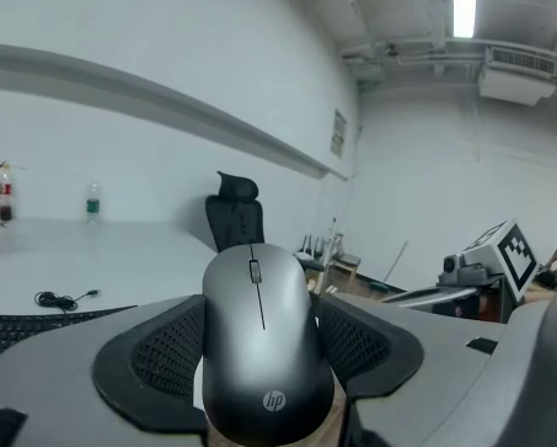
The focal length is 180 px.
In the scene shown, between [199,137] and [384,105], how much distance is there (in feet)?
9.421

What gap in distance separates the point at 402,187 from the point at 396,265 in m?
1.093

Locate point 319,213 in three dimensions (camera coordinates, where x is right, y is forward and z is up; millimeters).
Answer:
(548, 2496, 129)

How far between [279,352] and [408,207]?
292.5 cm

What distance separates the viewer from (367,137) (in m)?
2.626

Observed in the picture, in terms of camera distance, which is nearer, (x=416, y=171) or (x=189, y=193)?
(x=189, y=193)

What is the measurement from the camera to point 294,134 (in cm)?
149.4

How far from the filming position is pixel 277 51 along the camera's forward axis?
1102 mm

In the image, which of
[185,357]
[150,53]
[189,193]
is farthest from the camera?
[189,193]

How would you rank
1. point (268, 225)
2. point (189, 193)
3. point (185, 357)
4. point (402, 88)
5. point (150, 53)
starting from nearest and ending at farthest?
1. point (185, 357)
2. point (150, 53)
3. point (189, 193)
4. point (268, 225)
5. point (402, 88)

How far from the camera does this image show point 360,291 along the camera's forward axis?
2397 mm

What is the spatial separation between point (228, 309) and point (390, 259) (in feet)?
9.758

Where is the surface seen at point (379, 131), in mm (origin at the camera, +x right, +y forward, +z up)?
(1574, 2505, 1375)

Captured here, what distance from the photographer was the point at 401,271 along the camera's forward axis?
7.966 ft

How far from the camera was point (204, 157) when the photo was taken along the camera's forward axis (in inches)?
43.06

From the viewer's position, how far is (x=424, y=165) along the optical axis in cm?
218.5

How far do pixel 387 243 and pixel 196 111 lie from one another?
279.4cm

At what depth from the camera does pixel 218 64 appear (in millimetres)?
818

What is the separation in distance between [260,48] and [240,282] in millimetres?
1542

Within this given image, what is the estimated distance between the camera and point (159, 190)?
92.6 centimetres

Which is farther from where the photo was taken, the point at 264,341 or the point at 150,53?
the point at 150,53

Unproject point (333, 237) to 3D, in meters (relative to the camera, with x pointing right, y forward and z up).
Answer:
(0.744, 2.488, -0.186)

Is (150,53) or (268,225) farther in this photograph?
(268,225)
